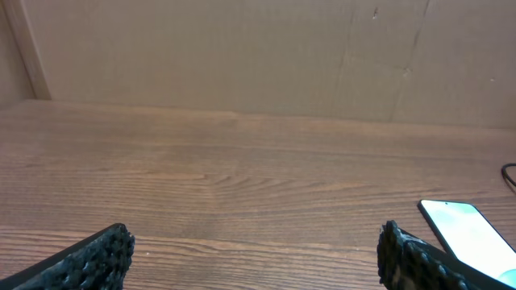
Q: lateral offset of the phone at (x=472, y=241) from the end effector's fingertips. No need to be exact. right 10 inches
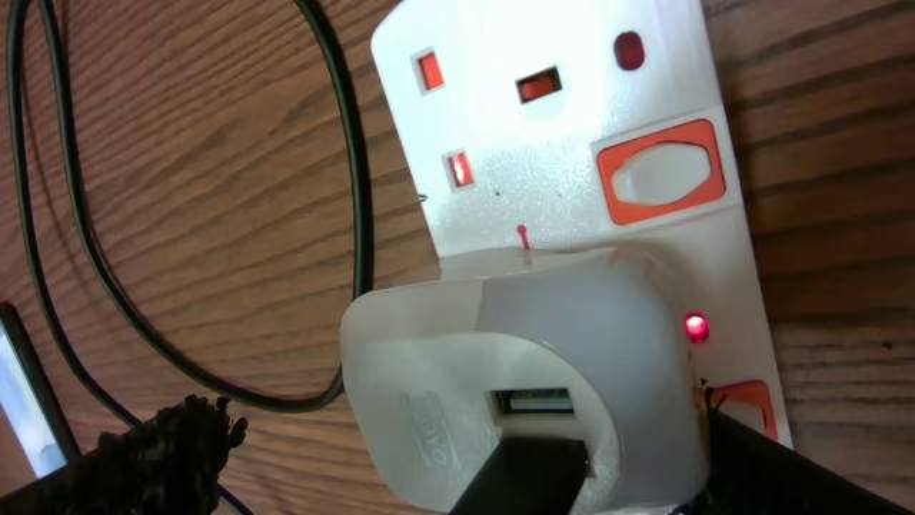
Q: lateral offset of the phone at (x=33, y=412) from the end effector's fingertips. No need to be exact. left 12 inches
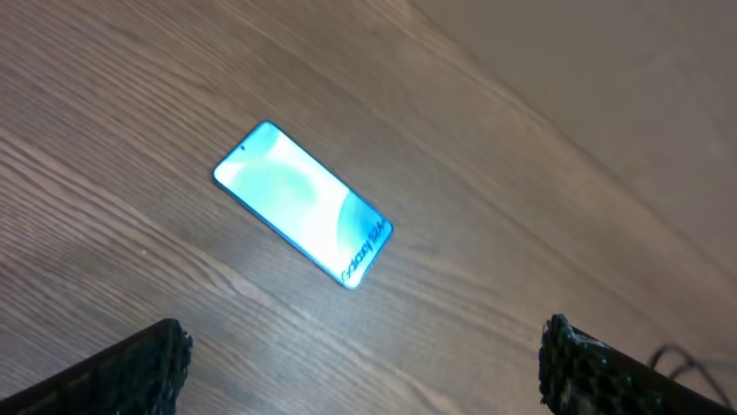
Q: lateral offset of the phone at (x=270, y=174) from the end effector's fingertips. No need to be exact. left 3 inches
